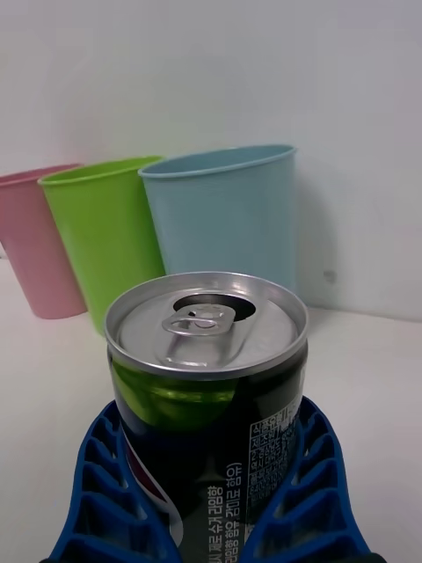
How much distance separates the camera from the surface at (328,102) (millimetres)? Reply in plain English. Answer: The surface at (328,102) is at a depth of 367 mm.
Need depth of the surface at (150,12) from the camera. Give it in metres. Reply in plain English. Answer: From the viewpoint of this photo, the surface at (150,12) is 0.418 m away.
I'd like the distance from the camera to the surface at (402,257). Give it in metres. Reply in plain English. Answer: Along the camera's viewing axis, the surface at (402,257) is 0.398 m out.
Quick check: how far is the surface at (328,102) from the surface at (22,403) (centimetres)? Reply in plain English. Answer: The vector from the surface at (328,102) to the surface at (22,403) has a length of 47.5 cm.
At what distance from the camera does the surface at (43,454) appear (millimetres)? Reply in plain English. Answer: Seen from the camera, the surface at (43,454) lies at a depth of 321 mm.
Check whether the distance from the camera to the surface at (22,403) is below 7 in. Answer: No
